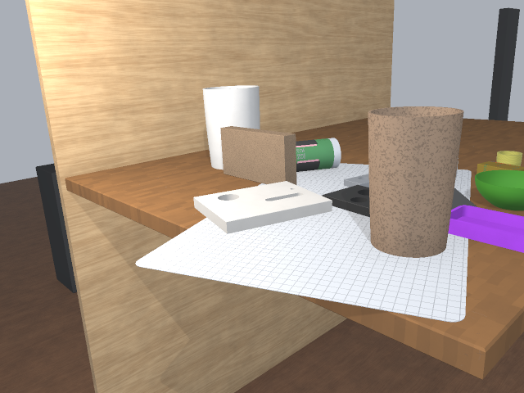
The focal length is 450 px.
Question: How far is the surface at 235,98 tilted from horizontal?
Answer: 90°.

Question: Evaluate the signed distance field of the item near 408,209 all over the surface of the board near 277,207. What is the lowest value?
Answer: 0.106 metres.

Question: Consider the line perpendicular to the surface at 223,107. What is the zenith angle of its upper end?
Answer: 89°.

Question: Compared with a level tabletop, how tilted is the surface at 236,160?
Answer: 90°.

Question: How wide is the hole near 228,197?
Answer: 0.035 metres.

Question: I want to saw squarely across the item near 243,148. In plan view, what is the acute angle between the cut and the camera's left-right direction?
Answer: 41°.

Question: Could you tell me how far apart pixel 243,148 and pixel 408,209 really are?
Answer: 0.444 metres.

